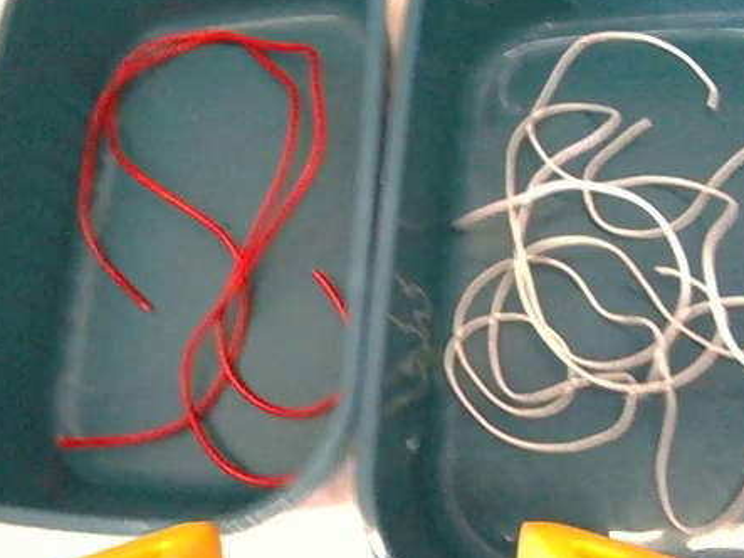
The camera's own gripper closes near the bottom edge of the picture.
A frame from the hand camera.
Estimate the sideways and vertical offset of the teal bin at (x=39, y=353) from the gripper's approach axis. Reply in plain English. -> You'd move 13.7 cm left and 6.5 cm down.
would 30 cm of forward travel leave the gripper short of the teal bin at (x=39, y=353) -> No.
